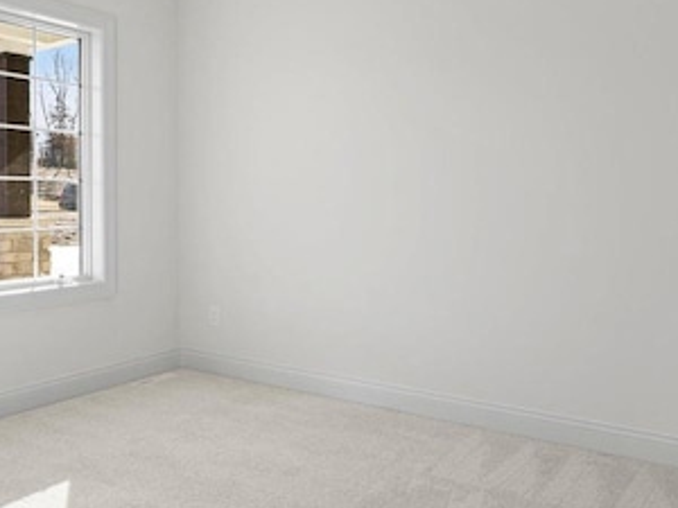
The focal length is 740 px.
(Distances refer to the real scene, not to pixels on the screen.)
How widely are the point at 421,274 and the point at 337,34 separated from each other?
1389mm

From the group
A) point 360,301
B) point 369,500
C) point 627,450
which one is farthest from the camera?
point 360,301

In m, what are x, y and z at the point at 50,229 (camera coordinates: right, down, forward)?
(-1.63, -0.14, 3.99)

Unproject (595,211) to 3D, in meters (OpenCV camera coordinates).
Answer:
(1.12, -0.20, 3.40)

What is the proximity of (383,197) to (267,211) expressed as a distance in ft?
2.53

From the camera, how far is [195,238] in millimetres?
4650

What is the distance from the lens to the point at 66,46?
4.03 meters

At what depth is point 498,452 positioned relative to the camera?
3.39 m

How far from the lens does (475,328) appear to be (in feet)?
12.3

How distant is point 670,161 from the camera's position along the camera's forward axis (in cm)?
322

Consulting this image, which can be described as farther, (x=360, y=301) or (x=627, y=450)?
(x=360, y=301)

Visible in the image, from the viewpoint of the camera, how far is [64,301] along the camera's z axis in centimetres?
394

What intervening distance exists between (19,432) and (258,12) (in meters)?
2.67

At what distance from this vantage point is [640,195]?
3.30 m

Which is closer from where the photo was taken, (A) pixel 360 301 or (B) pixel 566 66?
(B) pixel 566 66

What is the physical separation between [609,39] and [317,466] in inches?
87.4

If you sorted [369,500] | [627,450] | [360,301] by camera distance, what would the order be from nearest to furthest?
[369,500] → [627,450] → [360,301]

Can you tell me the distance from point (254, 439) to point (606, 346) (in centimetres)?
163

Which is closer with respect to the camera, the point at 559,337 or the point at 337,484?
the point at 337,484

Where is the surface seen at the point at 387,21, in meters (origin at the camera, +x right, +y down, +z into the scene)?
(0.25, -1.23, 3.86)

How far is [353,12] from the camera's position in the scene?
3964mm

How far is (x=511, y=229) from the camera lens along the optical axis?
11.8 feet

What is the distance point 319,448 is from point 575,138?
1798 mm
